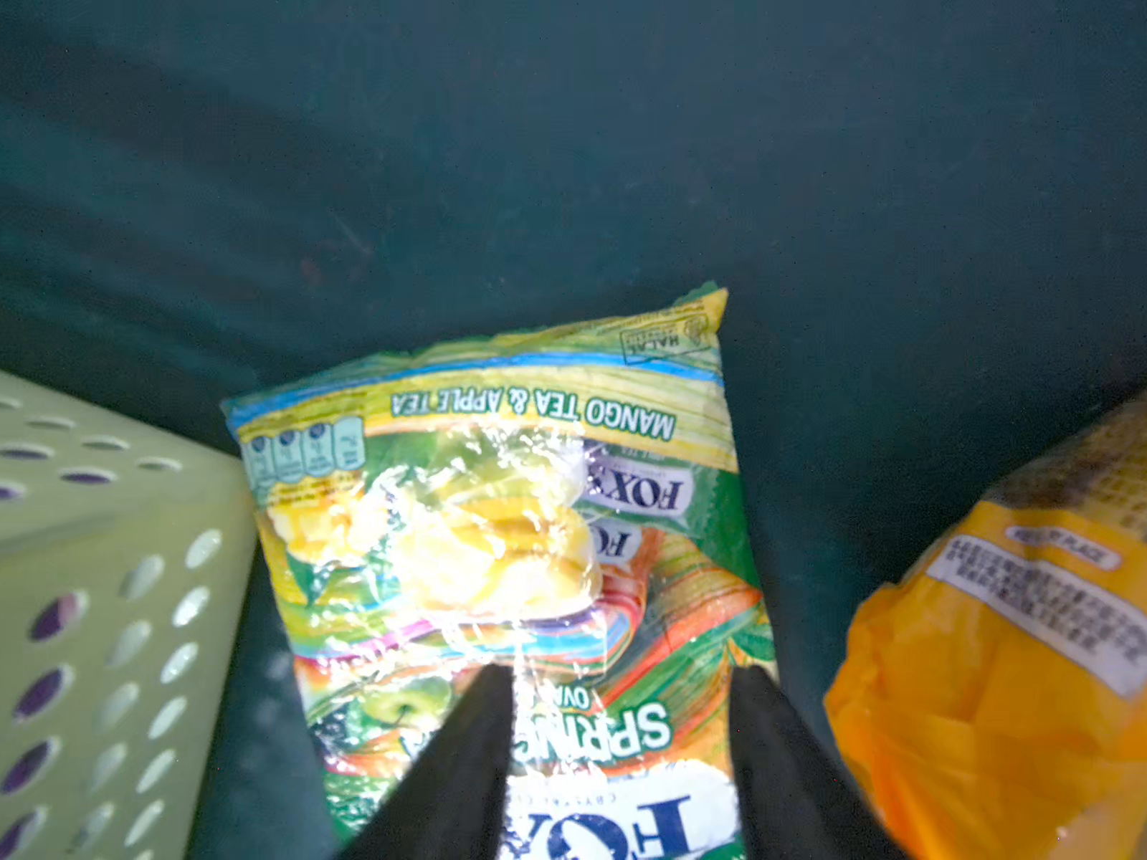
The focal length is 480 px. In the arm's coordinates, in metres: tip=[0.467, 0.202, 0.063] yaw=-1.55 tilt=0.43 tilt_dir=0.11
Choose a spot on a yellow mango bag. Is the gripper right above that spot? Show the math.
Yellow mango bag: pixel (1062, 628)
Going straight down, the gripper lands at: (618, 641)
Gap right in the image ≈ 0.082 m
Gap up in the image ≈ 0.015 m
Image right, in the arm's axes = (cos(yaw), sin(yaw)) = (cos(-1.55), sin(-1.55)) = (0.021, -1.000)
Image up, in the arm's axes = (-sin(yaw), cos(yaw)) = (1.000, 0.021)
Move = gap right * image right + gap up * image up = 0.082 * (0.021, -1.000) + 0.015 * (1.000, 0.021) = (0.017, -0.082) m
New position = tip + move = (0.467, 0.202) + (0.017, -0.082) = (0.484, 0.120) m
Distance to move = sqrt(0.017^2 + (-0.082)^2) = 0.084 m
Lined up (within 0.02 m)? 0.084 >= 0.02, so no
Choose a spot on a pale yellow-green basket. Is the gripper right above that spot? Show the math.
Pale yellow-green basket: pixel (82, 542)
Going straight down, the gripper lands at: (618, 641)
Gap right in the image ≈ -0.095 m
Gap up in the image ≈ 0.030 m
Image right, in the arm's axes = (cos(yaw), sin(yaw)) = (cos(-1.55), sin(-1.55)) = (0.021, -1.000)
Image up, in the arm's axes = (-sin(yaw), cos(yaw)) = (1.000, 0.021)
Move = gap right * image right + gap up * image up = -0.095 * (0.021, -1.000) + 0.030 * (1.000, 0.021) = (0.028, 0.096) m
New position = tip + move = (0.467, 0.202) + (0.028, 0.096) = (0.495, 0.298) m
Distance to move = sqrt(0.028^2 + 0.096^2) = 0.100 m
Lined up (within 0.02 m)? 0.100 >= 0.02, so no
